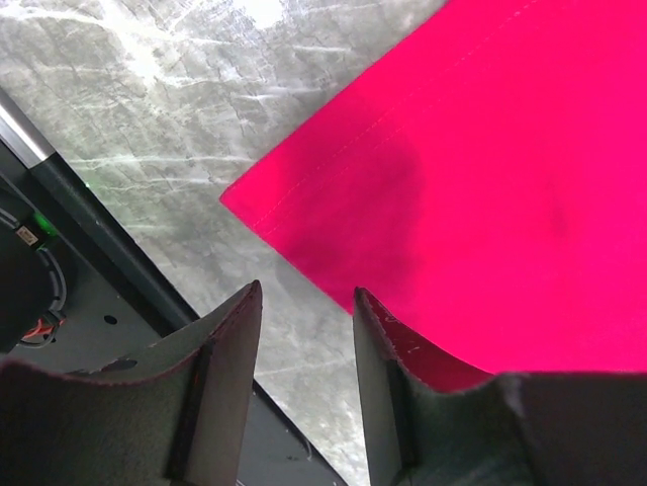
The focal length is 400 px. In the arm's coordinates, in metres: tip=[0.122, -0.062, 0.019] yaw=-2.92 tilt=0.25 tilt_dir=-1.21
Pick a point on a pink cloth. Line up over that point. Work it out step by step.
Pink cloth: pixel (468, 184)
Spot straight below the gripper: (309, 263)
Offset right in the picture: about 0.056 m
Offset up in the picture: about 0.039 m
Picture right, in the arm's axes = (cos(yaw), sin(yaw)) = (cos(-2.92), sin(-2.92)) = (-0.976, -0.220)
Picture up, in the arm's axes = (-sin(yaw), cos(yaw)) = (0.220, -0.976)
Move = offset right * picture right + offset up * picture up = 0.056 * (-0.976, -0.220) + 0.039 * (0.220, -0.976) = (-0.046, -0.050) m
New position = tip + move = (0.122, -0.062) + (-0.046, -0.050) = (0.076, -0.112) m
Length of the move = sqrt((-0.046)^2 + (-0.050)^2) = 0.068 m
Lined up already (within 0.02 m)? 0.068 >= 0.02, so no
